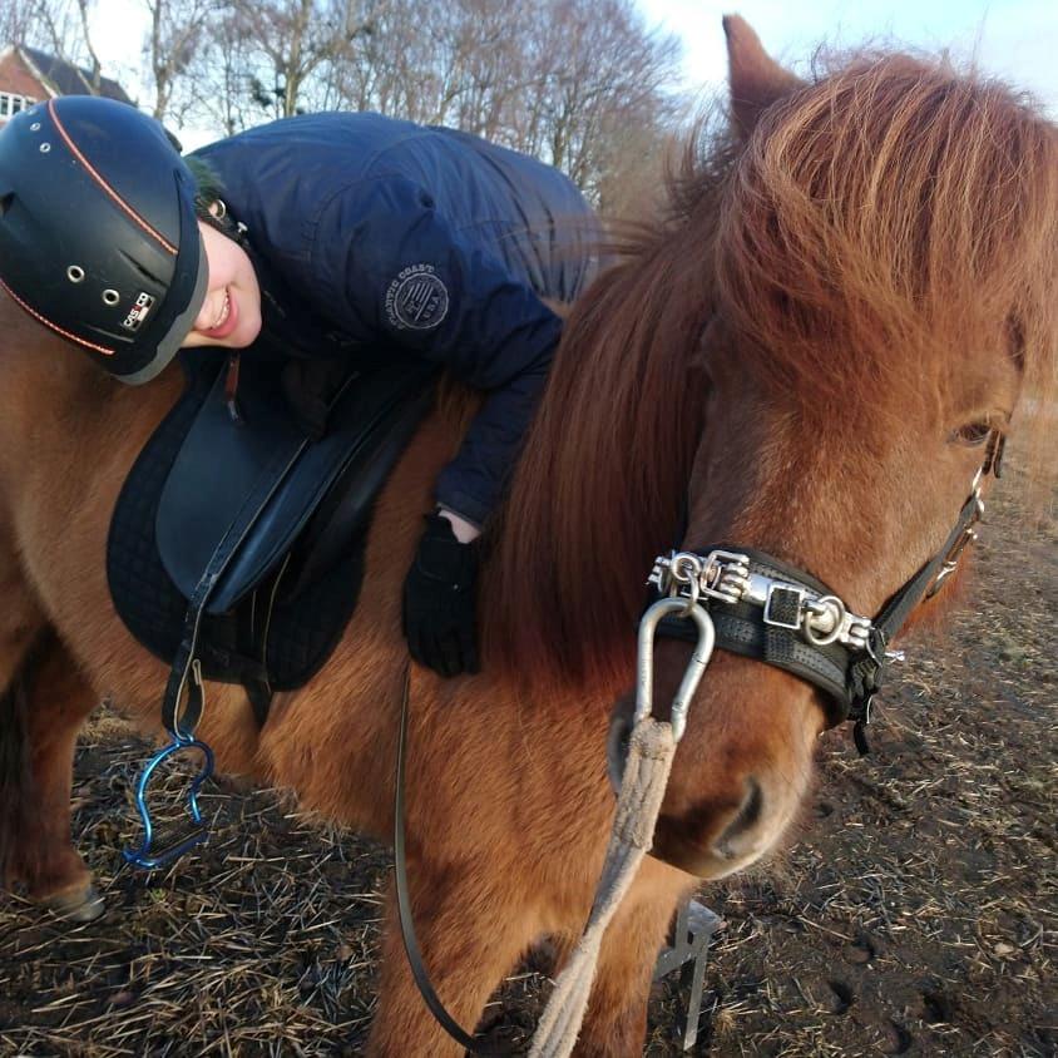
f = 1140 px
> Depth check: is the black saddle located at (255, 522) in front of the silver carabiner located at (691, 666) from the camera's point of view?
no
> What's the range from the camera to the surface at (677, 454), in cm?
83.3 cm
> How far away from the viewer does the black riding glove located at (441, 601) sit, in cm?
94.8 cm
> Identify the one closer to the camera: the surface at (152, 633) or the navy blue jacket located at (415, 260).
the navy blue jacket located at (415, 260)
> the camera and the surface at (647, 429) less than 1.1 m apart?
yes
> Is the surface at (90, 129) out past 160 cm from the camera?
no
